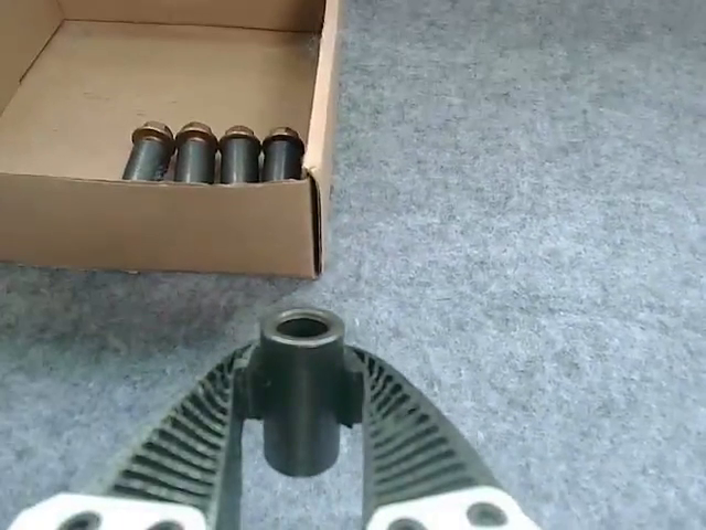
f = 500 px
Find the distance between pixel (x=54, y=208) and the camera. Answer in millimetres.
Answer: Roughly 176 mm.
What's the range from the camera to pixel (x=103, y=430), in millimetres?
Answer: I'd estimate 176 mm.
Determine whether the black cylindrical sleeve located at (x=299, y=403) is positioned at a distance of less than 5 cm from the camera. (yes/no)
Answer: no
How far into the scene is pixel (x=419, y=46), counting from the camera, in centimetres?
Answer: Looks like 30.9 cm.
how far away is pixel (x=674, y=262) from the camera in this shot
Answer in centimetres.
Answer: Estimated at 22.1 cm.
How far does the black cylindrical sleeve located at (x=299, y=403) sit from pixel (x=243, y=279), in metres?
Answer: About 0.109 m, straight-line.
